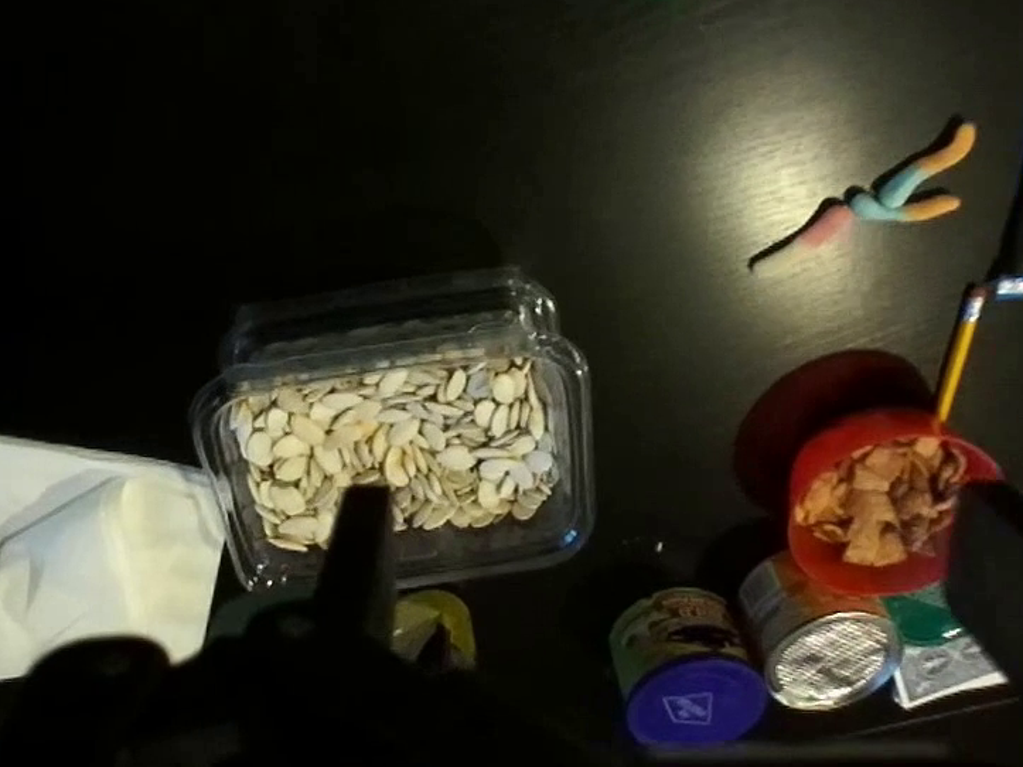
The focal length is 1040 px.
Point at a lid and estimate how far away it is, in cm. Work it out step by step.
Pixel: (698, 702)
Opposite edges: (628, 700), (767, 700)
Span in pixels = 767 - 628 = 139 px
True span ≈ 8.6 cm
Depth = focal length · true span / span in pixels = 1040 · 8.6 / 139 = 64.3 cm
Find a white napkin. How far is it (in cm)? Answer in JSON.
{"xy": [62, 539], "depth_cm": 55.3}
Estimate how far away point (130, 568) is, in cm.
56.7
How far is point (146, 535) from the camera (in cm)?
56.7
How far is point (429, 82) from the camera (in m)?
0.460
